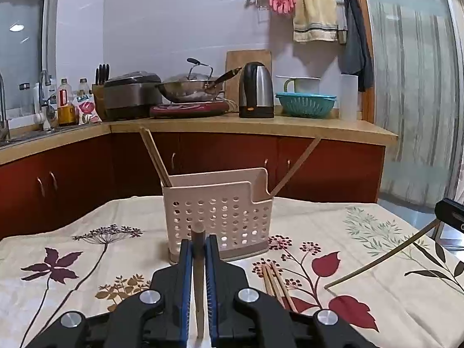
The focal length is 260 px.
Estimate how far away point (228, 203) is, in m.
0.402
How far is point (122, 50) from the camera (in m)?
1.585
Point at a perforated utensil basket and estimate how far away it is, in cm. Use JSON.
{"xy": [232, 203], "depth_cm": 40.3}
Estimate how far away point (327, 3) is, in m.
0.928
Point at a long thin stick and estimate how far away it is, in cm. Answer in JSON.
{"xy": [310, 149], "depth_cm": 36.8}
